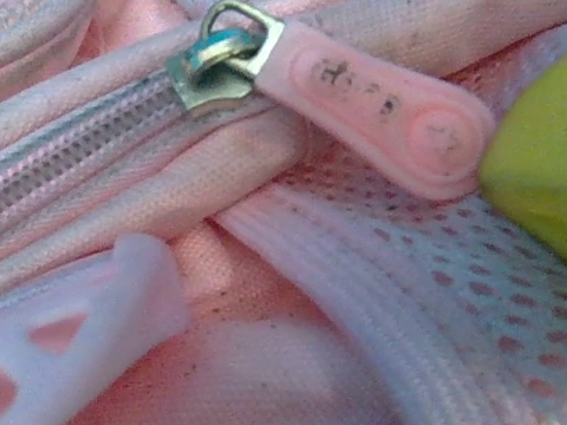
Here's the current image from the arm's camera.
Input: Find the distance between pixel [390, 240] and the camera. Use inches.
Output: 2.5
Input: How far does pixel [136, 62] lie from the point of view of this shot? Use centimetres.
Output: 7.5
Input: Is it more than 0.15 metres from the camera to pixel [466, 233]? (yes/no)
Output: No.
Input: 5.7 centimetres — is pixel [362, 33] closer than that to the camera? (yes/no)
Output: No.
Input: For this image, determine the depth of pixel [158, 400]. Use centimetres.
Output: 6.1
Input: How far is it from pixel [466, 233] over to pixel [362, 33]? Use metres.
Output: 0.034
